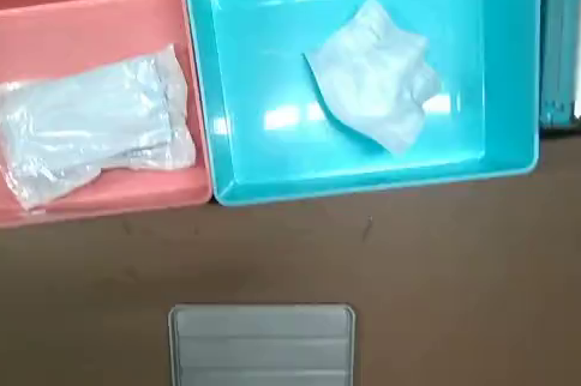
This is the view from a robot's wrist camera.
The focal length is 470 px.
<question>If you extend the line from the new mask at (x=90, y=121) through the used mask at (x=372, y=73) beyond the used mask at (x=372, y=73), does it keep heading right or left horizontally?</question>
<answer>right</answer>
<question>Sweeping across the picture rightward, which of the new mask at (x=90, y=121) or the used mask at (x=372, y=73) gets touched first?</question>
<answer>the new mask</answer>
